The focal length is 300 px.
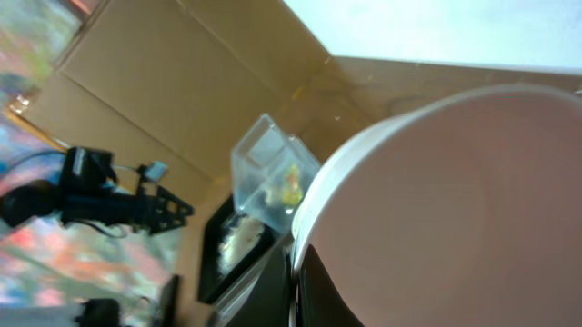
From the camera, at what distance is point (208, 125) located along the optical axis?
1022 mm

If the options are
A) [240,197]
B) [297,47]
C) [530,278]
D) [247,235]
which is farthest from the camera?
[297,47]

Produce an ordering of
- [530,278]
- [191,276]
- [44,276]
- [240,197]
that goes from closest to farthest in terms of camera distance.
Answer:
[530,278] < [240,197] < [191,276] < [44,276]

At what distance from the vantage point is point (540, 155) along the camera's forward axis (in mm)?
116

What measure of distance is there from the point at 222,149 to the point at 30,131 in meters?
0.593

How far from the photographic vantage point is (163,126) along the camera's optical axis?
3.266 feet

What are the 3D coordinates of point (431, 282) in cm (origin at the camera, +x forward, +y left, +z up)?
(14.2, -6.9, -5.8)

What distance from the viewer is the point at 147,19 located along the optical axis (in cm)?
88.3

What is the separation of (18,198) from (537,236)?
0.607m

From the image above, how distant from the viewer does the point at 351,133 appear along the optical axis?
1.897ft

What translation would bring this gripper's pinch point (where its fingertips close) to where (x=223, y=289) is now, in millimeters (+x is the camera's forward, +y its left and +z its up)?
(409, 111, -183)

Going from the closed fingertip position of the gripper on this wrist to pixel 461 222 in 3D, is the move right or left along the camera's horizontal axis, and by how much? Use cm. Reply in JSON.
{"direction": "right", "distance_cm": 8.1}

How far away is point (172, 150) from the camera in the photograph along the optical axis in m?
1.027

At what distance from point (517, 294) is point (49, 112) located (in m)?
1.175

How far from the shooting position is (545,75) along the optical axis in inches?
12.77

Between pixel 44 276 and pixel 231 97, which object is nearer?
pixel 231 97

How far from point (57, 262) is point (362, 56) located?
130.9 cm

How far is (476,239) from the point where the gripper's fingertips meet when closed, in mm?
99

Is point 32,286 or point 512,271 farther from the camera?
point 32,286

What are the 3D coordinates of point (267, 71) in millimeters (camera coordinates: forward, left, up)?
(1005, 70, 310)

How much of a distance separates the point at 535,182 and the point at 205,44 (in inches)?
38.41

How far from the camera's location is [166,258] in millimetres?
1186

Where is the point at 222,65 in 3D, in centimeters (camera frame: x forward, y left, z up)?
(97.1, 21.7, 31.8)

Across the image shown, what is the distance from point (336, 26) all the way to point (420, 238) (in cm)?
75.0

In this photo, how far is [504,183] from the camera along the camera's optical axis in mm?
128

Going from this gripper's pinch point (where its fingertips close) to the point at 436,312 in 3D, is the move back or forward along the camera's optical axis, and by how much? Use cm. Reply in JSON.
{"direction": "forward", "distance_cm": 4.5}
